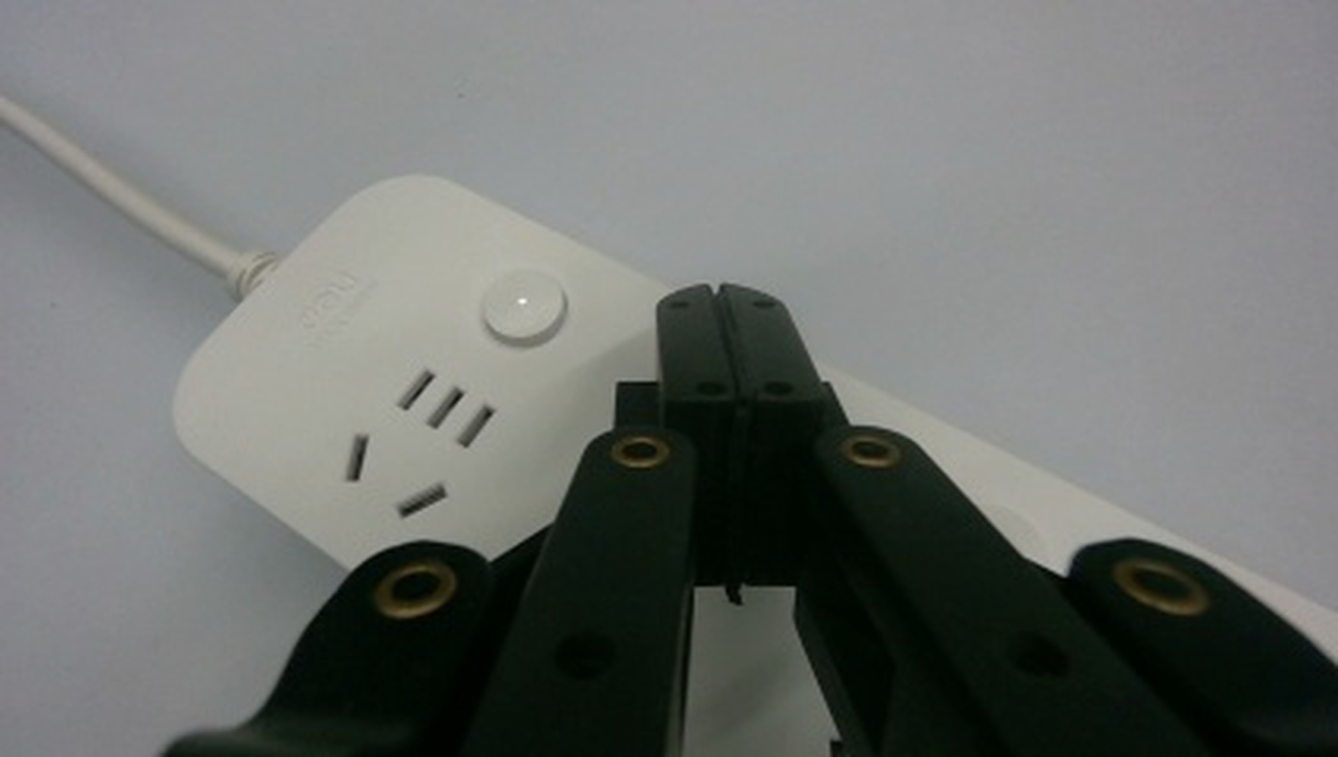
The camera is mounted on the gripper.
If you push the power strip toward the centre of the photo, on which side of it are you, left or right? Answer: left
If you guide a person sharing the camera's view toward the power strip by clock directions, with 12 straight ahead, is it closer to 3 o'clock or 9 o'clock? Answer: 9 o'clock
